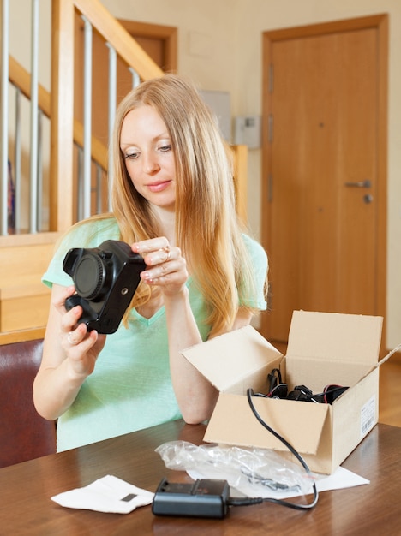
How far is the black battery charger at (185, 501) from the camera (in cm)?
87.5
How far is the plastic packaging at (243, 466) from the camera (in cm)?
99.2
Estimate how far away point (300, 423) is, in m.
1.135
